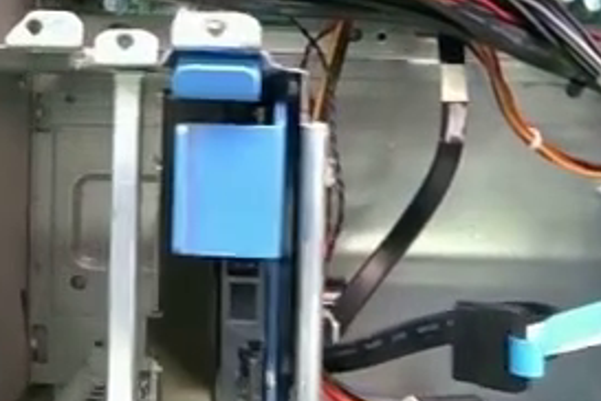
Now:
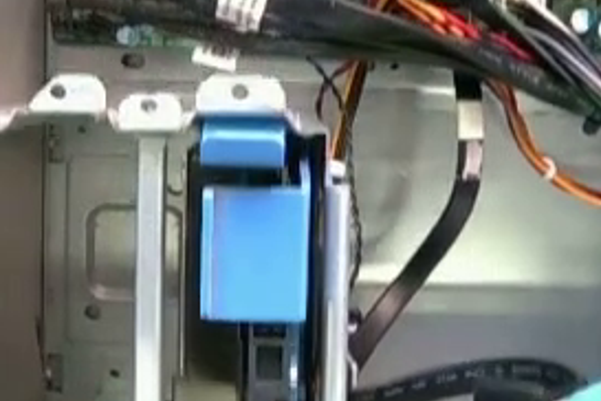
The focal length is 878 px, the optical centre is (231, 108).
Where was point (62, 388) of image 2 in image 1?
[47, 359]
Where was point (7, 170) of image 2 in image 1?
out of view
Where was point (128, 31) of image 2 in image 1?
out of view
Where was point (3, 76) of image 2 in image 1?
out of view
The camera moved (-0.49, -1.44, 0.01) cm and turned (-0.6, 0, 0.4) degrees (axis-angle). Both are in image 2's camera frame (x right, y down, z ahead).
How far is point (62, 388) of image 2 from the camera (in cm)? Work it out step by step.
In image 1: (47, 359)
Lens distortion: small
Without the rotation = (47, 359) rotated by (0.6, 0, -0.4) degrees = (49, 350)
Parallax in y = 350 − 388 = -38 px
Pixels from centre = 350 − 108 = 242 px
Depth = (focal length × move down − pixels from centre × move ahead) / parallax = (878 × (-1.44) − 242 × 0.01) / (-38) = (-1264.32 − 2.42) / (-38) = -1266.74 / (-38) = 33.3 cm
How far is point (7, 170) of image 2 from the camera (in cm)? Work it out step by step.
In image 1: out of view, so can't triangulate
Estimated depth ≈ 28.2 cm
